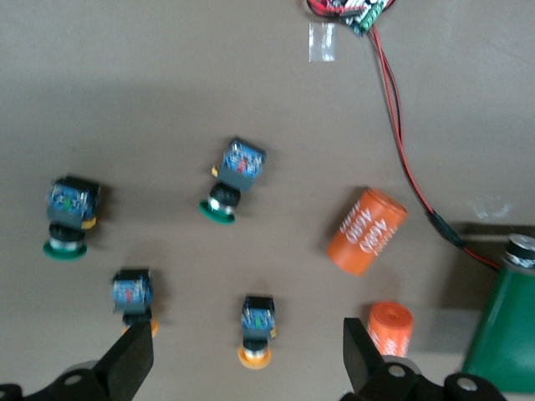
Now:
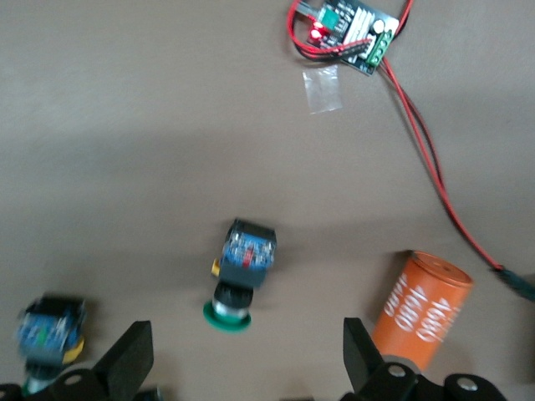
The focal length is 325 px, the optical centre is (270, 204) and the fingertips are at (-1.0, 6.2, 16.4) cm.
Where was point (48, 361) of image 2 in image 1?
[70, 224]
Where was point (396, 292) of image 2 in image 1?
[350, 214]
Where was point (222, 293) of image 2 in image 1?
[217, 191]
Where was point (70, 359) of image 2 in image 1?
[87, 227]
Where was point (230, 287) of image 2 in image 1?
[223, 187]
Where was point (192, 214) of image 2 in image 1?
[201, 126]
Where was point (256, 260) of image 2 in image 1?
[248, 168]
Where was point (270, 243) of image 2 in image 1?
[260, 157]
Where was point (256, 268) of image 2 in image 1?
[247, 174]
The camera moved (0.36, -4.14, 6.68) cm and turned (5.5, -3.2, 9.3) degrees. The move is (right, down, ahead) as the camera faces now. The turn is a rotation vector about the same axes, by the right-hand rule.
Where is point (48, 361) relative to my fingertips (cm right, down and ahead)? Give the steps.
Match in image 1: (70, 224)
Lens distortion: small
Without the rotation = (70, 224) rotated by (-5.5, 3.2, -9.3) degrees = (100, 285)
Disparity in y = 285 − 361 = -76 px
Pixels from centre = 285 − 204 = 81 px
Depth = (focal length × move down − pixels from centre × move ahead) / disparity = (325 × (-4.14) − 81 × 6.68) / (-76) = (-1345.5 − 541.08) / (-76) = -1886.58 / (-76) = 24.8 cm
Right of the camera ≈ -17.1 cm
Down from the camera ≈ 12.2 cm
Offset = (right, down, depth) − fingertips = (-17.1, 12.2, 24.8) − (-1.0, 6.2, 16.4) = (-16.1, 6.0, 8.4) cm
Between the fingers? no
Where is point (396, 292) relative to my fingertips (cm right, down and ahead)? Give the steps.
Match in image 1: (350, 214)
Lens distortion: small
Without the rotation = (350, 214) rotated by (-5.5, 3.2, -9.3) degrees = (373, 231)
Disparity in y = 231 − 292 = -61 px
Pixels from centre = 231 − 204 = 27 px
Depth = (focal length × move down − pixels from centre × move ahead) / disparity = (325 × (-4.14) − 27 × 6.68) / (-61) = (-1345.5 − 180.36) / (-61) = -1525.86 / (-61) = 25.0 cm
Right of the camera = (x − centre x) × depth / focal length = (396 − 270) × 25.0 / 325 = 9.7 cm
Down from the camera = (y − centre y) × depth / focal length = (292 − 204) × 25.0 / 325 = 6.8 cm
Offset = (right, down, depth) − fingertips = (9.7, 6.8, 25.0) − (-1.0, 6.2, 16.4) = (10.7, 0.6, 8.6) cm
Between the fingers? no
